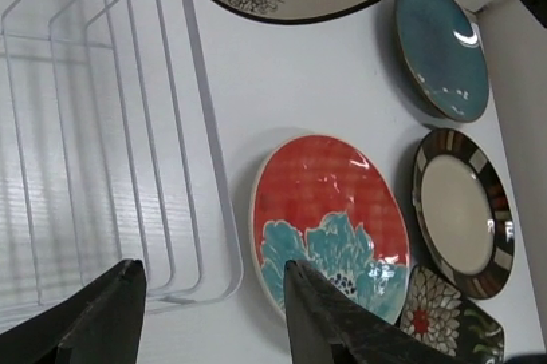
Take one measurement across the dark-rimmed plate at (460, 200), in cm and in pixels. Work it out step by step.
True size ~ 21.9 cm
Opposite edges: (439, 130), (488, 297)
Apparent size = sqrt((488 - 439)**2 + (297 - 130)**2) = 174 px
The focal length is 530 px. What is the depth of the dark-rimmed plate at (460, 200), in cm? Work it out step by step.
Distance = focal length * true size / apparent size = 530 * 21.9 / 174 = 66.7 cm
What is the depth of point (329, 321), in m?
0.096
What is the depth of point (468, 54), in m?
0.772
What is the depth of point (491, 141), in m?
0.796
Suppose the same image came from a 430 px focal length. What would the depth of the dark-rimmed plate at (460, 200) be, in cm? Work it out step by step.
Distance = focal length * true size / apparent size = 430 * 21.9 / 174 = 54.1 cm
